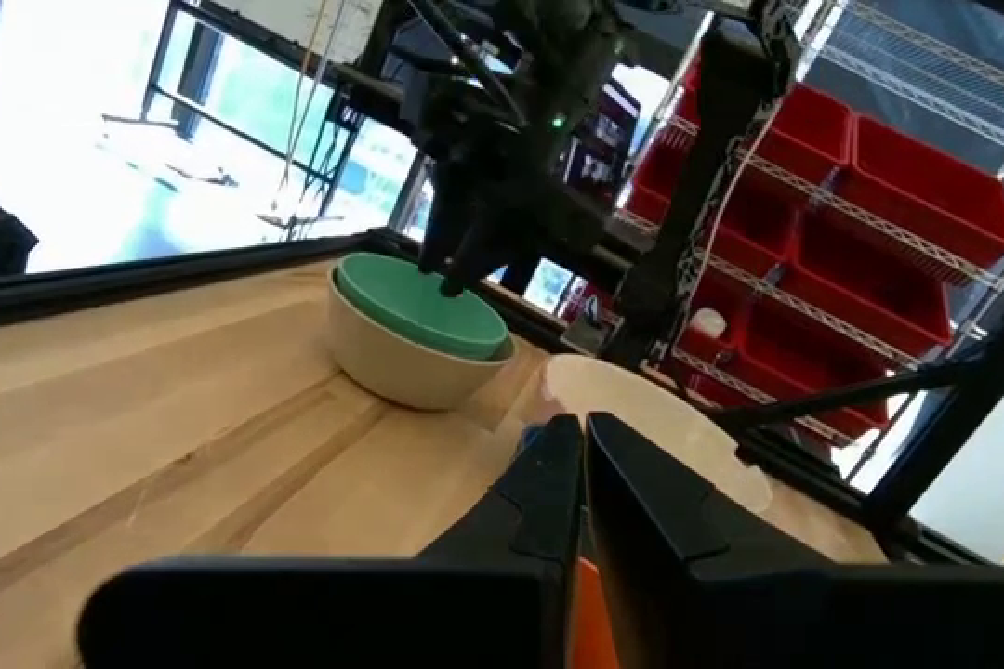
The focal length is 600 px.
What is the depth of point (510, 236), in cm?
42.7
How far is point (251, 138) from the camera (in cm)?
345.0
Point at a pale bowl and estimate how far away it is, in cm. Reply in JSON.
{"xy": [400, 365], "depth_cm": 45.6}
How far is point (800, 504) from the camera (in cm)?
69.3
